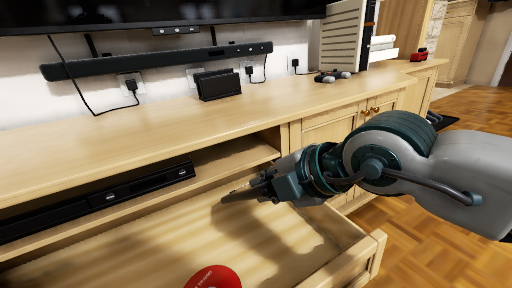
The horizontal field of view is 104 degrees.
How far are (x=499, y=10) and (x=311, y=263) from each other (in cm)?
362.3

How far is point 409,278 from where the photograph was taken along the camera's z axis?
648 mm

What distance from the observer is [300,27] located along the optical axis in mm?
1083

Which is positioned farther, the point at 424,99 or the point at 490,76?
the point at 490,76

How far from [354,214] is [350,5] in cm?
90.8

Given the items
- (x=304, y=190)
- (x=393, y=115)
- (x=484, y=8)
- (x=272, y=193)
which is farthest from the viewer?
(x=484, y=8)

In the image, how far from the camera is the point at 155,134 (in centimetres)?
49.0

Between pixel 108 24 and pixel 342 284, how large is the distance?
2.907 ft

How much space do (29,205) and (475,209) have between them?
0.658m

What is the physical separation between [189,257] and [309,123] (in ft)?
1.543

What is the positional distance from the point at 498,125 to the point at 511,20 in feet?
5.480

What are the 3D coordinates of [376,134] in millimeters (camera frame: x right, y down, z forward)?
(99, -8, 164)

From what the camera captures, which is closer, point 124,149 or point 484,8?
point 124,149

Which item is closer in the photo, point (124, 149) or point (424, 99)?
point (124, 149)

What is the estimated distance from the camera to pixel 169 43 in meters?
0.823

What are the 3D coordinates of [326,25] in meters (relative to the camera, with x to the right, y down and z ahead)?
(0.346, -0.582, 0.986)

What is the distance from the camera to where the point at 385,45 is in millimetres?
1087

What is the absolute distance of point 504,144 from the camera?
139 mm

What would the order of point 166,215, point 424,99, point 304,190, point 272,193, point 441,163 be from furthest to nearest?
point 424,99
point 166,215
point 272,193
point 304,190
point 441,163

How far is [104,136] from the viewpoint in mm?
514

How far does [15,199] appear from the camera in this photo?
12.53 inches

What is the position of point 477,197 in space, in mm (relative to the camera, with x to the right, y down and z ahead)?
(145, 35, 132)

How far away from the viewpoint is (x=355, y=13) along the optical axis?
84.7 cm
